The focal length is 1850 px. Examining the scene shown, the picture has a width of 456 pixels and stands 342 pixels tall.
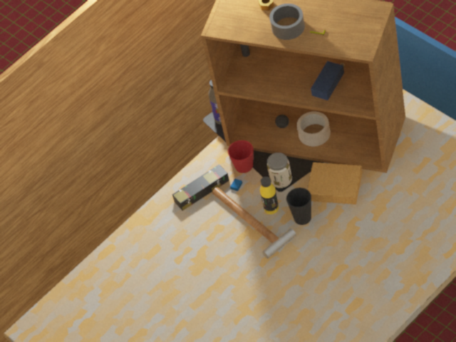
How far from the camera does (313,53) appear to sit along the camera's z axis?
514.0 cm

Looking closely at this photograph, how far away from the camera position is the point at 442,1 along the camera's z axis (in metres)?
6.895

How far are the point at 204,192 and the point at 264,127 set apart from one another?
29.4 centimetres

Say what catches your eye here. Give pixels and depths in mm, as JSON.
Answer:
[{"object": "block", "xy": [327, 80], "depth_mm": 5351}, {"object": "box", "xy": [335, 183], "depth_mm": 5445}]

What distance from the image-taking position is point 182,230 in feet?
17.933

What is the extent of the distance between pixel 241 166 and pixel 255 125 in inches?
7.21

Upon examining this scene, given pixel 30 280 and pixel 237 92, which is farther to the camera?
pixel 30 280

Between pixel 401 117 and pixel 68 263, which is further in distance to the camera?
pixel 68 263

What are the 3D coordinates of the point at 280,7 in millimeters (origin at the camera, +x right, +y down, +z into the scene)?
(147, -459, 5195)

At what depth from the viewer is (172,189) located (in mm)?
5564

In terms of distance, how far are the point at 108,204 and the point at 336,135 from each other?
0.847 metres

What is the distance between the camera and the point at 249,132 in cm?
563.8

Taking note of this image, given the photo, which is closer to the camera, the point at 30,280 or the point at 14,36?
the point at 30,280

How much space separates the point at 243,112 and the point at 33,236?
0.763 m

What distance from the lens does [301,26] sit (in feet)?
16.968

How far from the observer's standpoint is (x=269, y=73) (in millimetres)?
5443

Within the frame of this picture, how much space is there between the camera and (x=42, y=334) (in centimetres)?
531.2

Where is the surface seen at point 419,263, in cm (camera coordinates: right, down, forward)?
(54.5, 26.3, 527.4)
